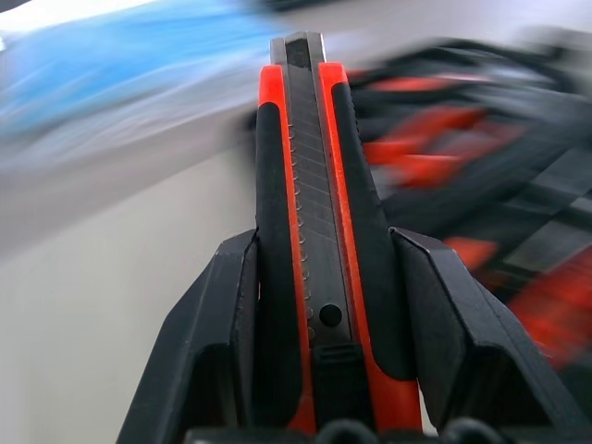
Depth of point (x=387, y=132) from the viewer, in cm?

around 23.9 cm

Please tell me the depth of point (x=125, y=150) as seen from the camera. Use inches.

around 10.5 in

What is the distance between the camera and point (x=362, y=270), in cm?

around 8.1 cm

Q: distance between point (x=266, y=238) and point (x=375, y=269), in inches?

around 1.0 in

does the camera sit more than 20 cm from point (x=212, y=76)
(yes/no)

yes

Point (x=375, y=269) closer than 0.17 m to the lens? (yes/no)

yes

